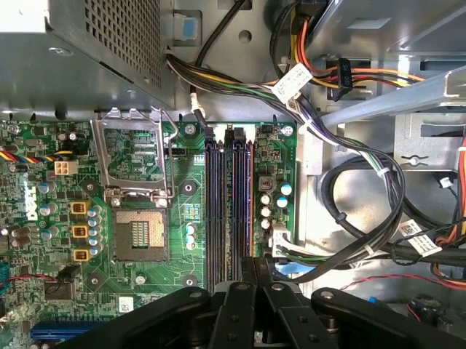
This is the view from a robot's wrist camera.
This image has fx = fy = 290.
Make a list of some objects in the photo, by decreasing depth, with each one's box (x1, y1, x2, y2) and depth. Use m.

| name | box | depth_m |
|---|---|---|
| blue expansion slot | [30, 321, 102, 340] | 0.224 |
| silver capacitor | [11, 236, 31, 248] | 0.222 |
| silver capacitor | [11, 226, 31, 238] | 0.222 |
| green motherboard | [0, 121, 296, 348] | 0.220 |
| silver capacitor | [8, 164, 29, 173] | 0.217 |
| metal CPU socket bracket | [91, 107, 178, 207] | 0.216 |
| silver capacitor | [89, 225, 102, 236] | 0.215 |
| silver capacitor | [87, 216, 102, 227] | 0.214 |
| silver capacitor | [0, 145, 19, 153] | 0.213 |
| silver capacitor | [39, 202, 58, 216] | 0.213 |
| black RAM slot | [205, 141, 226, 292] | 0.212 |
| silver capacitor | [37, 181, 57, 194] | 0.211 |
| silver capacitor | [260, 206, 272, 218] | 0.208 |
| silver capacitor | [260, 193, 271, 205] | 0.207 |
| black cable clip | [331, 58, 353, 102] | 0.190 |
| silver metal bar | [323, 66, 466, 126] | 0.079 |

